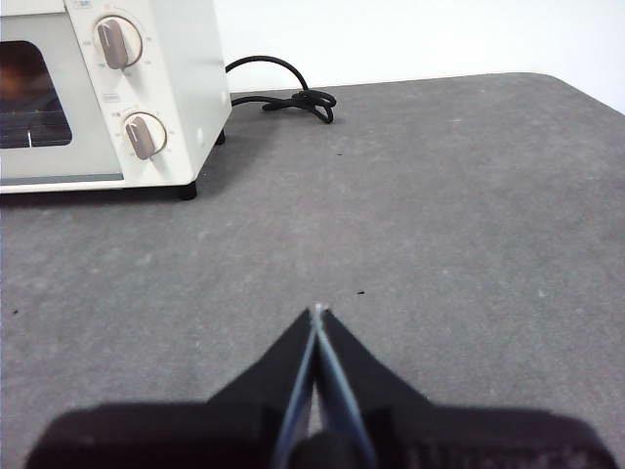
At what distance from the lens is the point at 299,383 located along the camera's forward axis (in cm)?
8.9

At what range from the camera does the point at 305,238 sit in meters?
0.38

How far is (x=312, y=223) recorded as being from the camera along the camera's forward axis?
395 millimetres

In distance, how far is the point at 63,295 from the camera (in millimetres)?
328

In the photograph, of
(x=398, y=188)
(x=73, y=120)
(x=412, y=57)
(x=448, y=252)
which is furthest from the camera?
(x=412, y=57)

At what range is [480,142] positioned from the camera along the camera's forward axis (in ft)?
1.72

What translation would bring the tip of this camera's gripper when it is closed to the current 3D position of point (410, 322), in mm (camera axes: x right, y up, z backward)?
(59, -33, -156)

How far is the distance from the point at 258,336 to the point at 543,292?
0.20 meters

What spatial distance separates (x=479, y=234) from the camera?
369 millimetres

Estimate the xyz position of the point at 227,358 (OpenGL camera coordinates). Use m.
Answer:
(-0.058, -0.077, -0.273)

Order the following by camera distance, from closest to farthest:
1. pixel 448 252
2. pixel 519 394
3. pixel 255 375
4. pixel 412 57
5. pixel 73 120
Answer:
pixel 255 375
pixel 519 394
pixel 448 252
pixel 73 120
pixel 412 57

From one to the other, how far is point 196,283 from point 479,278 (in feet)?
0.69

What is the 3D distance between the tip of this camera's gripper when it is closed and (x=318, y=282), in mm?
194

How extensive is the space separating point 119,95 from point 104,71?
20 millimetres

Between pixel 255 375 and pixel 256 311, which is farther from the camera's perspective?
pixel 256 311

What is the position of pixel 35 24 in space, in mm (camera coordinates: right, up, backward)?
(-217, 159, -334)

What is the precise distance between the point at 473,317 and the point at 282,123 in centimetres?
41.5

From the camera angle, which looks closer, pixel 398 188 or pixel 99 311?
pixel 99 311

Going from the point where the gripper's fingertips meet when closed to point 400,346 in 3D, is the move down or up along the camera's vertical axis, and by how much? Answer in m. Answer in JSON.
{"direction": "down", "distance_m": 0.044}

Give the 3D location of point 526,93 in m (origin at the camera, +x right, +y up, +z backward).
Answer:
(0.311, 0.211, -0.666)

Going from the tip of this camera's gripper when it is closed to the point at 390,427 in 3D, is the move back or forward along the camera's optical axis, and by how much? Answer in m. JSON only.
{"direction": "back", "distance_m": 0.077}

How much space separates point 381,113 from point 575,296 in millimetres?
397

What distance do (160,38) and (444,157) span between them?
0.31 m

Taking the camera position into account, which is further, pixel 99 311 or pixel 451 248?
pixel 451 248

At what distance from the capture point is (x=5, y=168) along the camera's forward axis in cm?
40.3

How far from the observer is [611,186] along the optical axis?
42.2cm

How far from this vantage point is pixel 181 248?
372 millimetres
